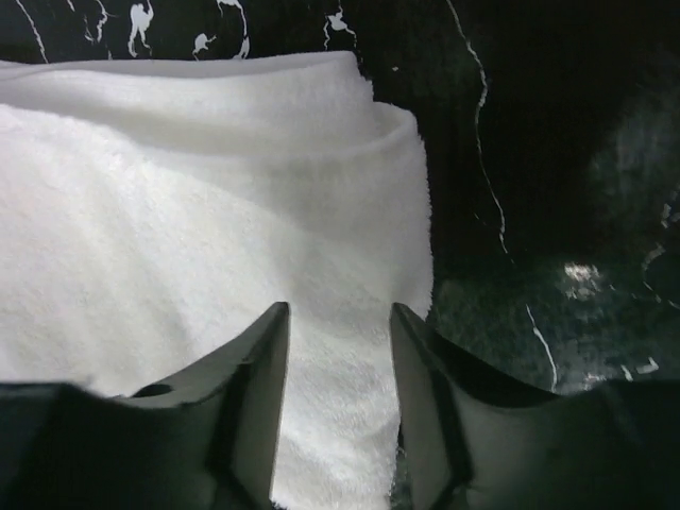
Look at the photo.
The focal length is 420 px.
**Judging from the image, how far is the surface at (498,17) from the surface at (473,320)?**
10.2 cm

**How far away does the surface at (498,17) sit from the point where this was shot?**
11.5 cm

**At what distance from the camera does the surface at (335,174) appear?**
13.4 cm

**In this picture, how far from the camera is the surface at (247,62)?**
13.6 cm

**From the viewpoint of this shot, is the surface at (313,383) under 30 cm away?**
Yep

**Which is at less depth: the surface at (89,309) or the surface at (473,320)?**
The surface at (473,320)

